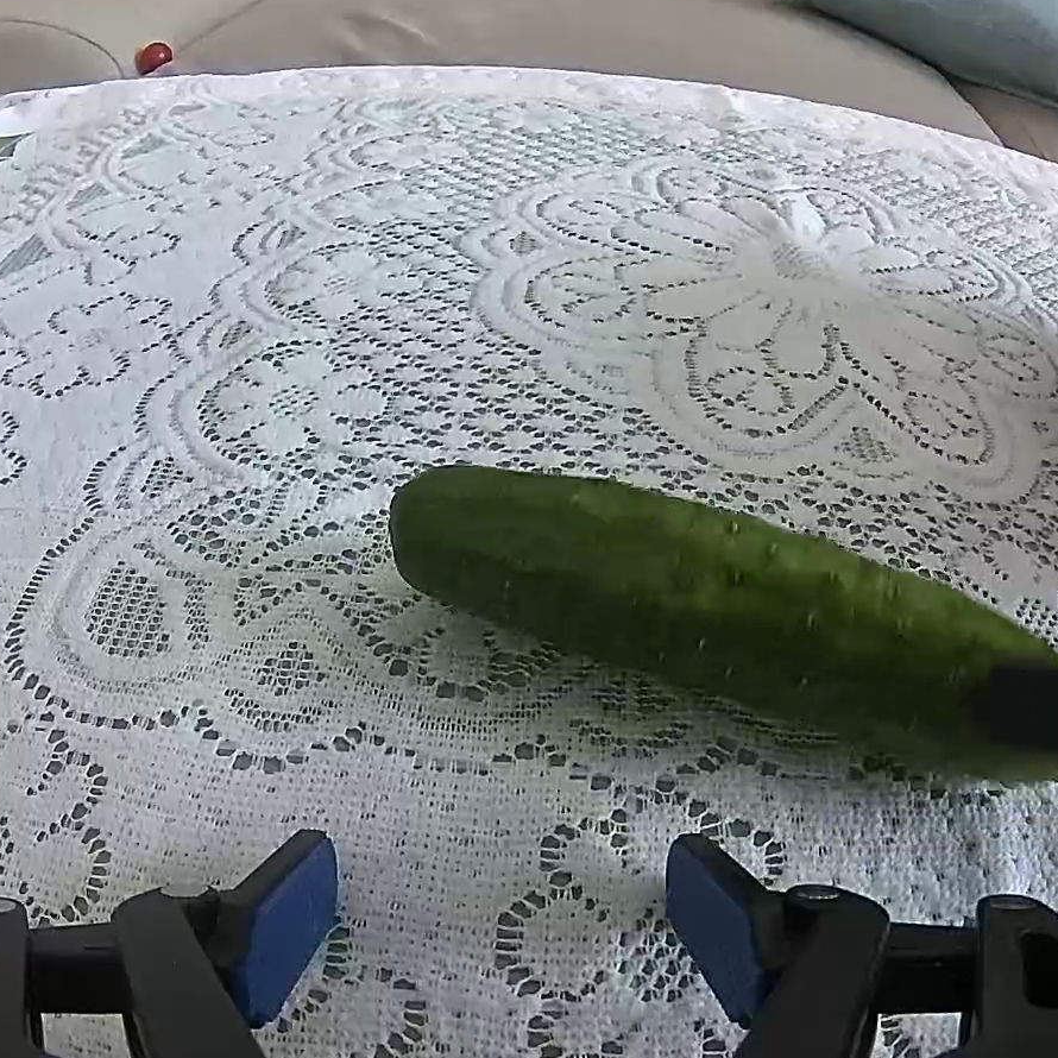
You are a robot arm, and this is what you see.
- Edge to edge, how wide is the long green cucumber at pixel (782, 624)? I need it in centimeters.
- 3.4 centimeters.
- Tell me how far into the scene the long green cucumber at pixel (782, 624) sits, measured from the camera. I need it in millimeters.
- 152 millimeters.
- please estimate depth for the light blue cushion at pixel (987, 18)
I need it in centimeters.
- 56.2 centimeters.
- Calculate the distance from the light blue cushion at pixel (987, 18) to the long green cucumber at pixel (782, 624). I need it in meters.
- 0.797 meters.
